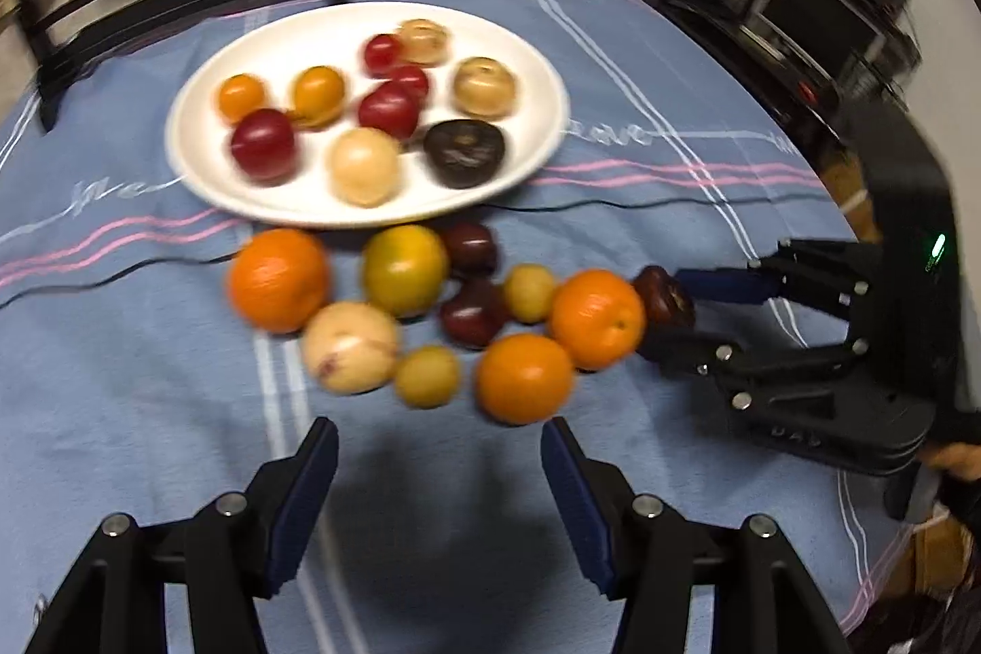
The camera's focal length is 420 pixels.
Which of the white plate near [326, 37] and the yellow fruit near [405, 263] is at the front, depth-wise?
The yellow fruit
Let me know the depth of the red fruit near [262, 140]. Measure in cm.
18.7 cm
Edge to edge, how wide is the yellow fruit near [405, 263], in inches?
1.4 in
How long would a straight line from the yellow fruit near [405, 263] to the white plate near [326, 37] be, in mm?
245 mm
